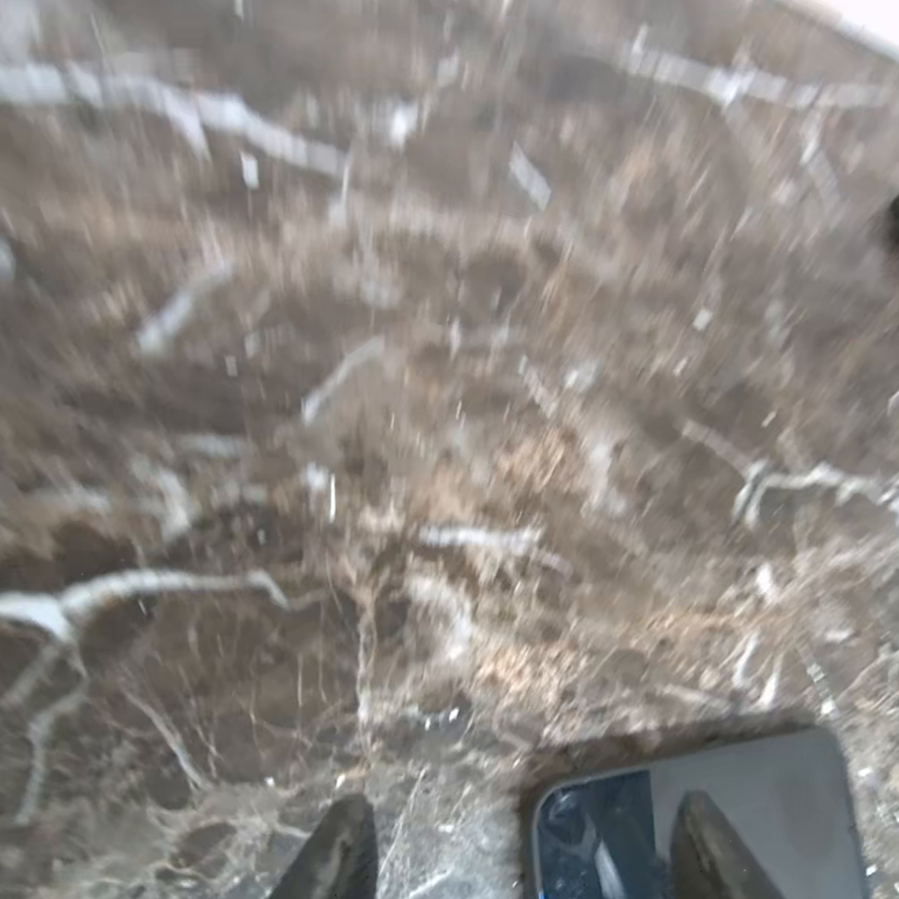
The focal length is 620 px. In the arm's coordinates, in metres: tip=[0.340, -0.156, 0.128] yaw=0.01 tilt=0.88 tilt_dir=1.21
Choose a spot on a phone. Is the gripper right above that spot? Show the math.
Phone: pixel (778, 782)
Going straight down, the gripper lands at: (362, 774)
Gap right in the image ~ 0.170 m
Gap up in the image ~ -0.010 m
Image right, in the arm's axes = (cos(yaw), sin(yaw)) = (cos(0.01), sin(0.01)) = (1.000, 0.010)
Image up, in the arm's axes = (-sin(yaw), cos(yaw)) = (-0.010, 1.000)
Move = gap right * image right + gap up * image up = 0.170 * (1.000, 0.010) + (-0.010) * (-0.010, 1.000) = (0.170, -0.008) m
Target = tip + move = (0.340, -0.156) + (0.170, -0.008) = (0.510, -0.164) m
Length of the move = sqrt(0.170**2 + (-0.008)**2) = 0.170 m
Lined up (within 0.02 m)? 0.170 >= 0.02, so no
